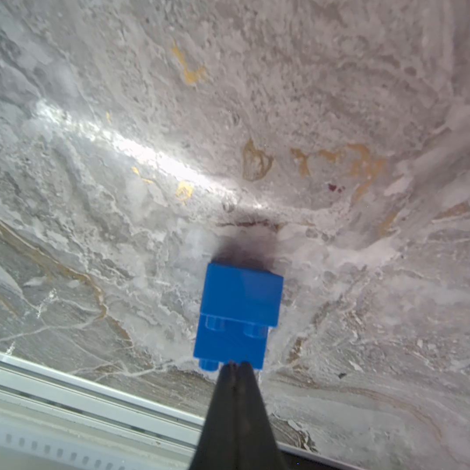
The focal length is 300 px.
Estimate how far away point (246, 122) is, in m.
0.117
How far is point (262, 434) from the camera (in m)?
0.068
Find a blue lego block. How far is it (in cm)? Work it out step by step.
Pixel: (241, 293)
Edges: (200, 315), (273, 326)
Span in pixels = sqrt((273 - 200)**2 + (326 - 315)**2) = 74 px
Actual span ~ 3.4 cm
Distance from the camera = focal length * actual span / span in pixels = 300 * 3.4 / 74 = 13.8 cm
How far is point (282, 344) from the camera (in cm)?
17.8
